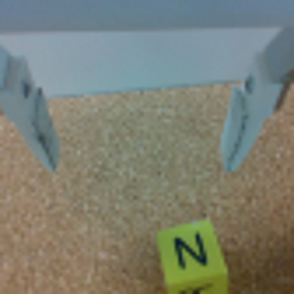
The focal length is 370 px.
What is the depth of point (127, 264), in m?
0.247
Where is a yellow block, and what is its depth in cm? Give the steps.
Position in the image: (190, 260)
Edge pixels: (162, 267), (217, 256)
Size in pixels = √((217 − 162)² + (267 − 256)²) = 56 px
True size ≈ 3.1 cm
Depth = focal length × true size ÷ size in pixels = 370 × 3.1 ÷ 56 = 20.5 cm
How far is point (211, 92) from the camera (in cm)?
36.6
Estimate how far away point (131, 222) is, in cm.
27.0
